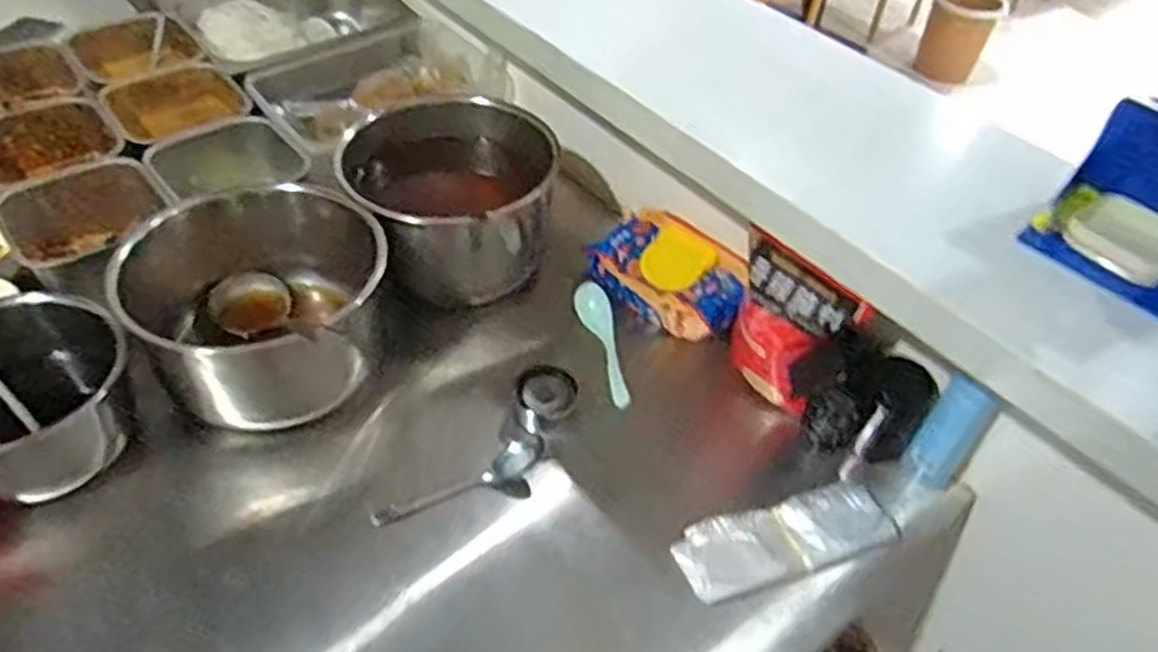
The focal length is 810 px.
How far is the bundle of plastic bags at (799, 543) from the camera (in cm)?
75.5
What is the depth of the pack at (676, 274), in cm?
97.6
